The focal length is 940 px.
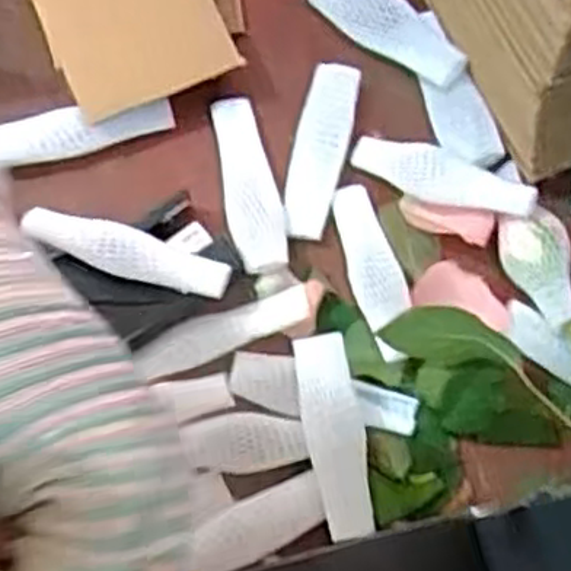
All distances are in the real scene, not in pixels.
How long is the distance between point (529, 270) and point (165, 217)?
169 mm

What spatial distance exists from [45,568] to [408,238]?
0.302 m

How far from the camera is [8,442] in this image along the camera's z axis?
186 mm

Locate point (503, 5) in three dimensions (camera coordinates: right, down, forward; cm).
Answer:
(9.3, -11.9, 41.1)

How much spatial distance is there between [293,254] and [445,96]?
107 mm

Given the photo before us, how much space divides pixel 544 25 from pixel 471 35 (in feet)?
0.255

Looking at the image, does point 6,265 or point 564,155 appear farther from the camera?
point 564,155

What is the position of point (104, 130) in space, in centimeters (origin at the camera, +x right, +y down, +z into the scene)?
(-8.7, -7.4, 46.4)

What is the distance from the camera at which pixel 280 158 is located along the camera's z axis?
0.472 meters

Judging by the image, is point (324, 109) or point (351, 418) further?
point (324, 109)

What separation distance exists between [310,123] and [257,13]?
0.071 metres

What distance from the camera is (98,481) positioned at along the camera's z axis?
18.9cm

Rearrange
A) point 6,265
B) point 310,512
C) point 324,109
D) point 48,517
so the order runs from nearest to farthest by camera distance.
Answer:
point 48,517 → point 6,265 → point 310,512 → point 324,109

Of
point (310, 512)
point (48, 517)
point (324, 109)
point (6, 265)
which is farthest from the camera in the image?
point (324, 109)

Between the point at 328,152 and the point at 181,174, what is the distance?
73 millimetres

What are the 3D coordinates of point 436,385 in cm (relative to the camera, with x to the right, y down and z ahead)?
(7.0, 4.6, 43.4)

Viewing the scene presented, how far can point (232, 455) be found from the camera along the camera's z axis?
16.59 inches

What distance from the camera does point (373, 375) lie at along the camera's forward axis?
0.437 metres

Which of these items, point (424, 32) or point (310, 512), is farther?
point (424, 32)

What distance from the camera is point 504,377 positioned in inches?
16.44

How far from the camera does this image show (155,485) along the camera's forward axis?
0.197 meters

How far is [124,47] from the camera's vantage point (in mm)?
665

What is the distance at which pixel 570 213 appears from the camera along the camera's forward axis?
46.1cm
